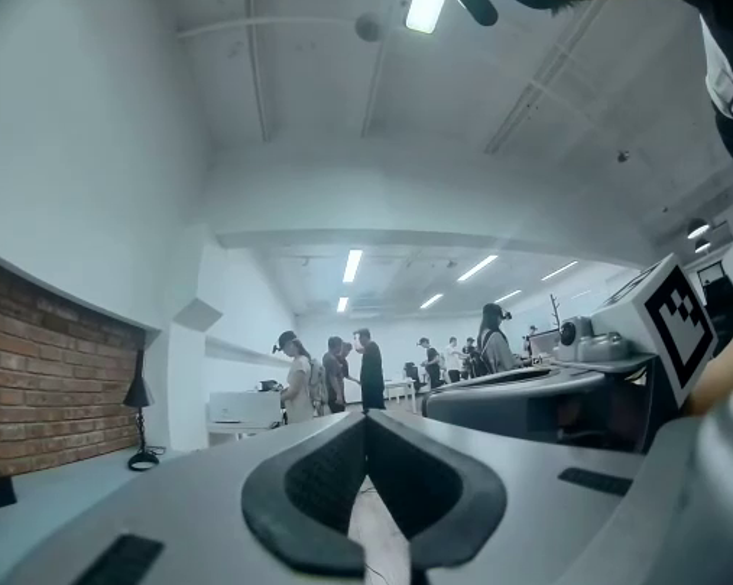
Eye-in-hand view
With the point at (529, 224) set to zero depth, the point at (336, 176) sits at -0.31 metres.
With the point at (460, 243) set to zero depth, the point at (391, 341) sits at 2.94 metres.
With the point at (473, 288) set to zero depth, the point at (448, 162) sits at -2.58 metres.
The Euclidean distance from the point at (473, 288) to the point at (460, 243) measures 3.12 metres.
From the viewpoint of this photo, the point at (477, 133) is 2.05 metres away.
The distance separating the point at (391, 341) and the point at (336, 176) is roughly 3.87 metres.
